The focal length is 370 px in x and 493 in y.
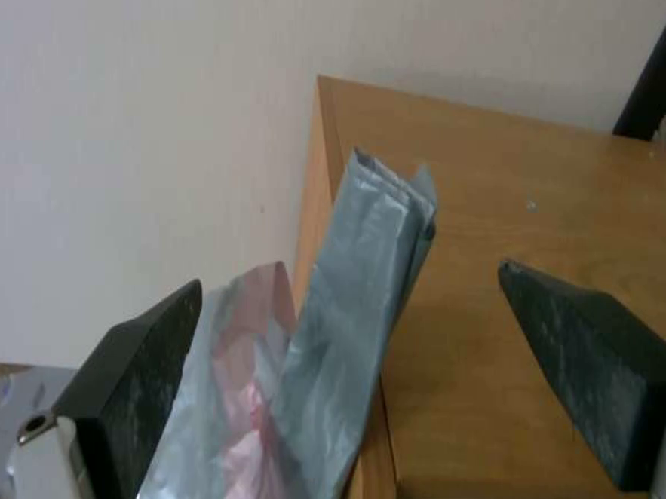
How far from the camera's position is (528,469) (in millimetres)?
146

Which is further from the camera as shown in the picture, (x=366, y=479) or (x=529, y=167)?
(x=529, y=167)

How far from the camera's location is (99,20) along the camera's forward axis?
1.181ft

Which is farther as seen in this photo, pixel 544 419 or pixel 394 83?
pixel 394 83

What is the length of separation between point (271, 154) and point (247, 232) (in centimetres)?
9.1

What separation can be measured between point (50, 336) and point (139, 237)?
0.691ft

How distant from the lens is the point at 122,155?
424mm

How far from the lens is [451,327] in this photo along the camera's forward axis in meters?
0.189

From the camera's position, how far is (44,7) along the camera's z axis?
0.351 m

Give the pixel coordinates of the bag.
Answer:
(360,273)

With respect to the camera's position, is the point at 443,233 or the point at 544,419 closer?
the point at 544,419

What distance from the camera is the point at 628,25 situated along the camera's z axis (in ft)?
1.369

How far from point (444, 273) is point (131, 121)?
369mm

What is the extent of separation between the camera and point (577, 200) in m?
0.296

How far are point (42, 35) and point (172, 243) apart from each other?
0.215 meters

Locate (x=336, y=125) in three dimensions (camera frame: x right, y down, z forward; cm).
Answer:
(0.3, -8.0, 31.8)

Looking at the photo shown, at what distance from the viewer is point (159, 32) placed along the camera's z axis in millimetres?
370

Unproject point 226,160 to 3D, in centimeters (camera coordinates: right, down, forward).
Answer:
(-12.7, -8.0, 43.9)
